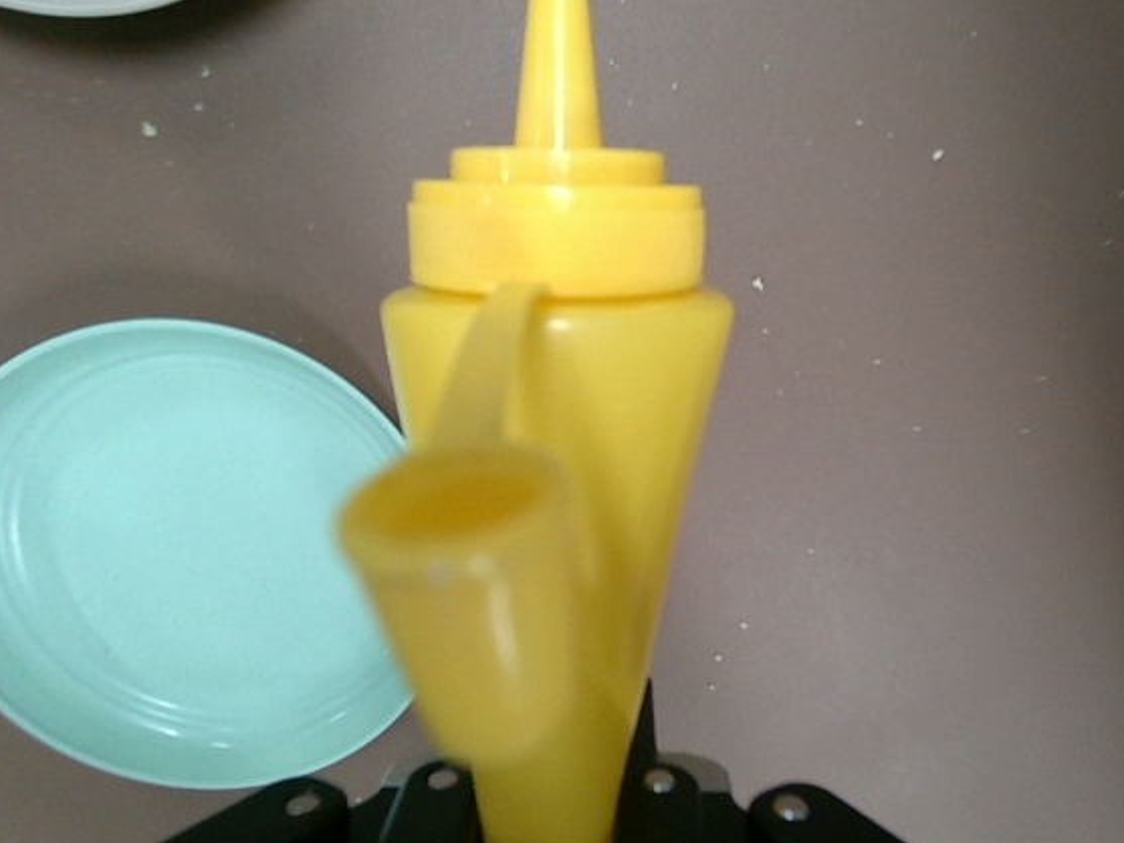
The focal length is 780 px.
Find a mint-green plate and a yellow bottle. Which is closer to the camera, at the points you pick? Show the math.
Mint-green plate: at (174, 626), depth ≈ 33.2 cm
Yellow bottle: at (610, 366), depth ≈ 10.0 cm
Depths: 10.0 < 33.2
Answer: yellow bottle
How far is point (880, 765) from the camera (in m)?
0.392
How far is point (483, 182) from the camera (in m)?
0.096
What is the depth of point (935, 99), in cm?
31.0
